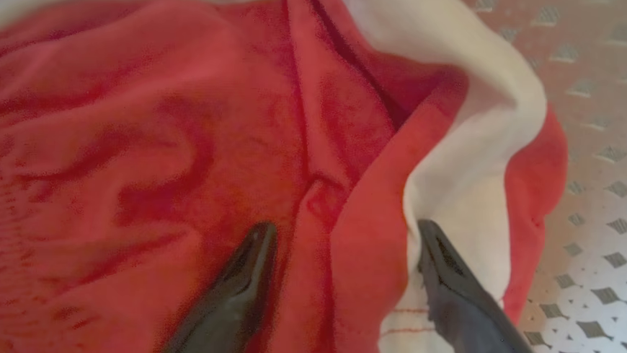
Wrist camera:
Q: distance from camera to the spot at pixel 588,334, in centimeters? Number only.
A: 11
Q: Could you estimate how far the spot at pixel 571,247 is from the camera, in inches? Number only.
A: 5
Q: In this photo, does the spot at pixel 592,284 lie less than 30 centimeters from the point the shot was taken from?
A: Yes.
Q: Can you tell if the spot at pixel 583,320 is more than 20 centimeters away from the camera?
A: No.
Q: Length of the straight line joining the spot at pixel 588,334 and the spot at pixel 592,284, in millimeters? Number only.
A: 17
